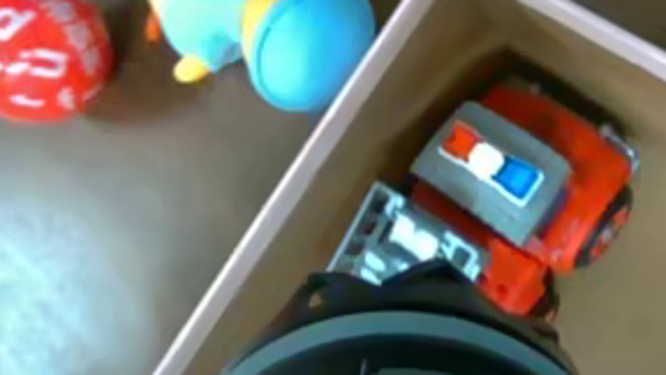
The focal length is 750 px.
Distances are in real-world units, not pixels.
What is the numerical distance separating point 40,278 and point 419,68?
235mm

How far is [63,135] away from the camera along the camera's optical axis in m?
0.375

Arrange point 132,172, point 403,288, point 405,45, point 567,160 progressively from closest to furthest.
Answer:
point 403,288, point 405,45, point 567,160, point 132,172

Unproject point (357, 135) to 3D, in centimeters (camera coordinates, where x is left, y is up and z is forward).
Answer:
(-0.7, 1.5, 21.2)

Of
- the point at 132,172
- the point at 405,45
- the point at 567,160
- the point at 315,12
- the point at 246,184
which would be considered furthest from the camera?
the point at 132,172

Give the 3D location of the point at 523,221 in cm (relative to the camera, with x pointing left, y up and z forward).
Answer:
(-5.4, -0.9, 20.9)

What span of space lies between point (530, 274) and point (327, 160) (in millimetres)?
74

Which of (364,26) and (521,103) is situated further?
(364,26)

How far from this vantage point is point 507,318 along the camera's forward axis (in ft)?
0.280

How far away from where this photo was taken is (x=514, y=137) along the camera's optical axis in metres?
0.216

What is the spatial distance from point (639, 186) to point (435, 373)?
208 millimetres

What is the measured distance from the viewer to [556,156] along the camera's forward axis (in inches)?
8.32

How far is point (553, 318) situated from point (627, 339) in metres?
0.026

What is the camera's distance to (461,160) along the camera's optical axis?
8.50 inches

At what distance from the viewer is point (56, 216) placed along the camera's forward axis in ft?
1.207

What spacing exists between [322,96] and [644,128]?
0.120 m

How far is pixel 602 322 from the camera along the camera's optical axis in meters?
0.260

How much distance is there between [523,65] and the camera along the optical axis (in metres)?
0.263

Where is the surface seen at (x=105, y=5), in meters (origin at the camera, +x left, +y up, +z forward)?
(0.112, 0.090, 0.378)

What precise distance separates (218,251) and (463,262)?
6.05 inches

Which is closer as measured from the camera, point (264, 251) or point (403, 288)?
point (403, 288)

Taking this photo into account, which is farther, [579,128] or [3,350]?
[3,350]

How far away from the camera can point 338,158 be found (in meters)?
0.211
